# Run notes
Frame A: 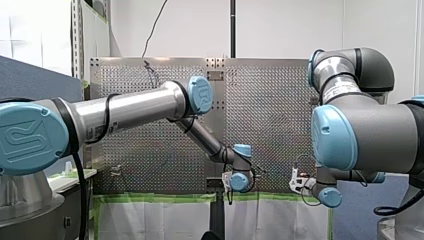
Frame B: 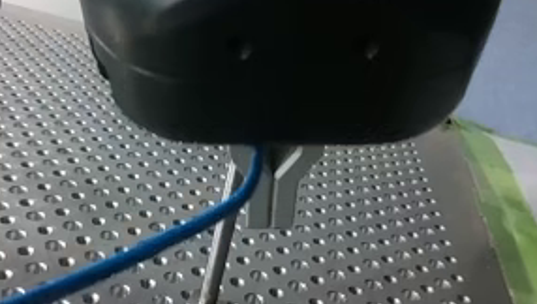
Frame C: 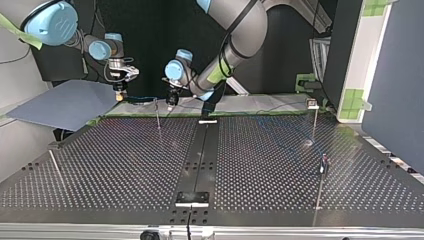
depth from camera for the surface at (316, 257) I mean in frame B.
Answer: 12.5 inches
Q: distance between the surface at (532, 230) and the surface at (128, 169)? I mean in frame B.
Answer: 11.3 inches
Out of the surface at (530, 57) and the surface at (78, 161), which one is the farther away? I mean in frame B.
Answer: the surface at (530, 57)
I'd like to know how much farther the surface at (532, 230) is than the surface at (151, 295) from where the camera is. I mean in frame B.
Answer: 6.6 inches
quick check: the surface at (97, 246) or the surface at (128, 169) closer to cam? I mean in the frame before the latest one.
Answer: the surface at (97, 246)
